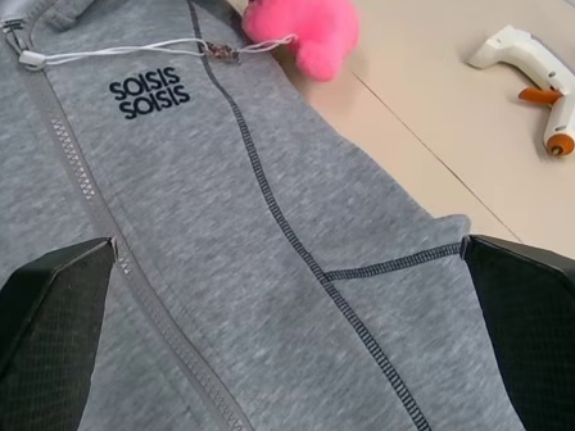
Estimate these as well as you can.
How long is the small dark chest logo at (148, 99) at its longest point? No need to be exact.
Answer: 4 cm or so.
